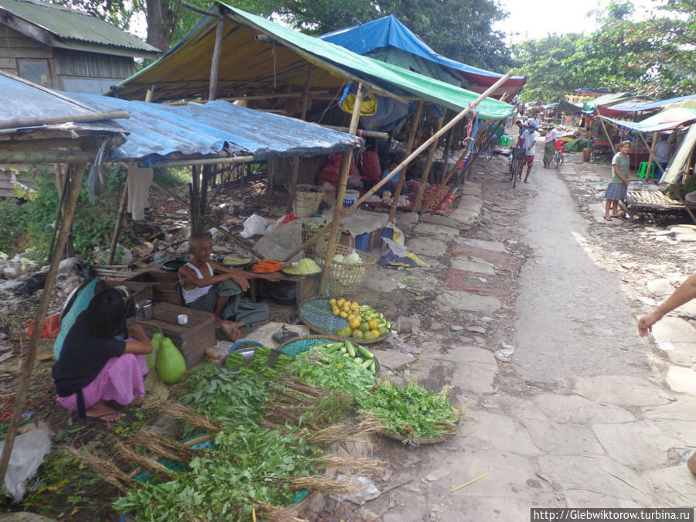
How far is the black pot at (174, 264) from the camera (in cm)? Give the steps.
Edge pixels: (161, 270), (187, 261)
Actual span ≈ 33.6 cm
Apparent span = √((187 - 161)² + (270 - 261)²) = 28 px
Focal length ≈ 410 px
Depth = focal length · actual span / apparent span = 410 · 33.6 / 28 = 492.0 cm
